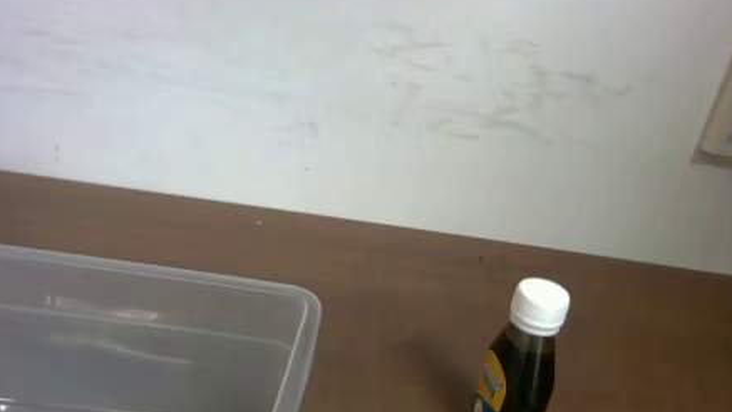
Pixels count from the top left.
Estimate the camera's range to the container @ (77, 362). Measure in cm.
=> 29.6 cm
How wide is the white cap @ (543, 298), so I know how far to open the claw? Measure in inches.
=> 1.2 in
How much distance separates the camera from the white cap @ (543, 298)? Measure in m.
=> 0.294 m
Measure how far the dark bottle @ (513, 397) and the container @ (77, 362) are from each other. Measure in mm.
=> 243 mm
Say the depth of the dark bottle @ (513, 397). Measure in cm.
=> 31.3 cm
